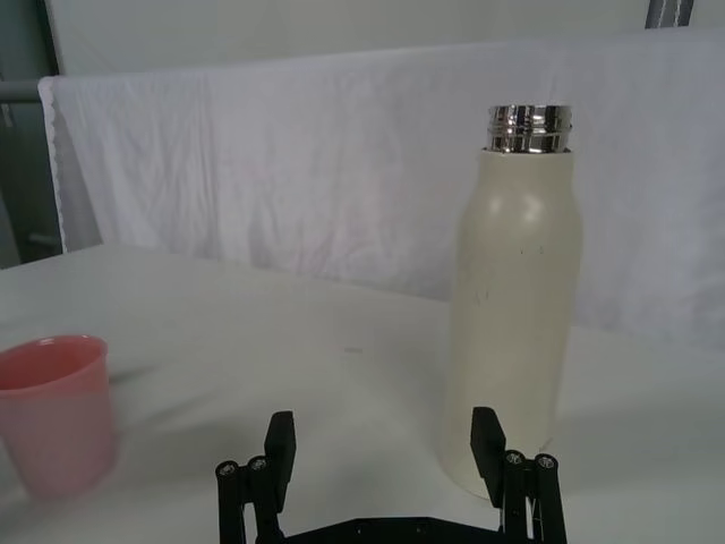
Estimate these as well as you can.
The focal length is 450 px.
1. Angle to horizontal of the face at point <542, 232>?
76 deg
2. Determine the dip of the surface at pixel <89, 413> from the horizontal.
81 deg
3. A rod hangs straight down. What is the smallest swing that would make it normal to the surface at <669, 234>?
90 deg
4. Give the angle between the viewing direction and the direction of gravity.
71 deg
